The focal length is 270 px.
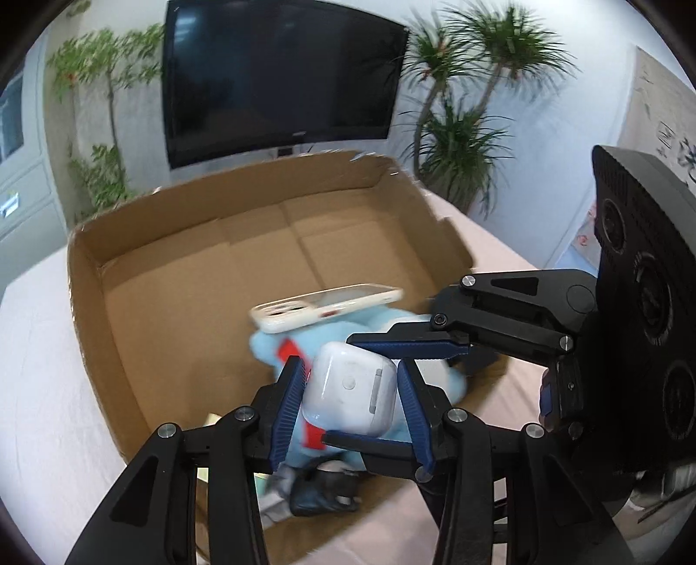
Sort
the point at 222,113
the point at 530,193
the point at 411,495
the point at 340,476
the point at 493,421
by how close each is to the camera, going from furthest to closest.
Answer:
the point at 530,193 > the point at 222,113 > the point at 493,421 > the point at 411,495 > the point at 340,476

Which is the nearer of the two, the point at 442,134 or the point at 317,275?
the point at 317,275

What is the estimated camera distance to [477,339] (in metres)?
0.120

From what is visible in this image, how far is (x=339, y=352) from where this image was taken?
11.9cm

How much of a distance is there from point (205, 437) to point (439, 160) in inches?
58.91

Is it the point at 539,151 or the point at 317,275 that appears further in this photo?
the point at 539,151

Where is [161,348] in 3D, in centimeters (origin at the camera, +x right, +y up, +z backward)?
(-18.4, -5.6, -21.6)

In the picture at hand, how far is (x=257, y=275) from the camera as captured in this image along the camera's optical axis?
11.38 inches

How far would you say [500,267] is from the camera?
586 millimetres

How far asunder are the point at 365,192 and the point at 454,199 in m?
1.148

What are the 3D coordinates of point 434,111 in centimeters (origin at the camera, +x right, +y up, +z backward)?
(48.8, 101.0, -117.7)

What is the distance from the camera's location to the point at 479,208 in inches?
64.58

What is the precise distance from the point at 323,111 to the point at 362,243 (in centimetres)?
93.5

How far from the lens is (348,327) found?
253 mm

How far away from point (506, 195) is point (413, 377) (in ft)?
6.087

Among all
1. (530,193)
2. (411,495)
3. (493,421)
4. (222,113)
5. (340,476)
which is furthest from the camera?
(530,193)

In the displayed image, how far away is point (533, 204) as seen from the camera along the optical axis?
4.522ft

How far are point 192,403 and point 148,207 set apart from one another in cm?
19.3

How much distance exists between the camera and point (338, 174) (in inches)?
13.16

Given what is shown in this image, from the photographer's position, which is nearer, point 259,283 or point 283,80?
point 259,283

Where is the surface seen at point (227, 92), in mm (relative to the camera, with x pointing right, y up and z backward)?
(-418, 701, -669)

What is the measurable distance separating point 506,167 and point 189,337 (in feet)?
6.133

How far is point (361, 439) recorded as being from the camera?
0.100 m
